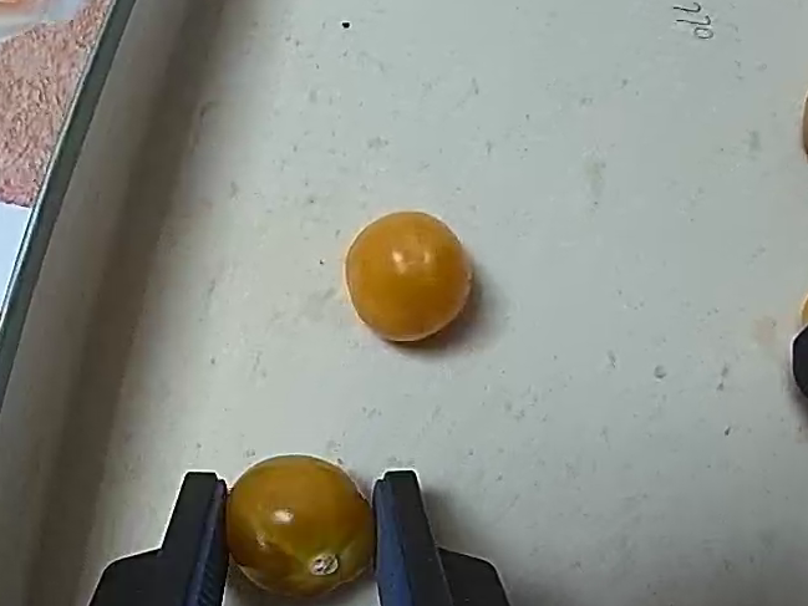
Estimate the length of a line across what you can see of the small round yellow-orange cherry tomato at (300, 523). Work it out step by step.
Physical size ≈ 2.3 cm
Endpoints: (300, 454), (300, 599)
Size in the image = 599 − 454 = 145 px
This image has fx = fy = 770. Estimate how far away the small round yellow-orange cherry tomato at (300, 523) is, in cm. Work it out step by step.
Distance from the camera = focal length × physical size ÷ size in the image = 770 × 2.3 ÷ 145 = 12.2 cm
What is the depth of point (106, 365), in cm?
14.0
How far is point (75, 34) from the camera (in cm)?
16.9
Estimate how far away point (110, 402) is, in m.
0.138
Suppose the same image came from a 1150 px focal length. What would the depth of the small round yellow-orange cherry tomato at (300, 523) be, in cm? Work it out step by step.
Distance from the camera = focal length × physical size ÷ size in the image = 1150 × 2.3 ÷ 145 = 18.2 cm
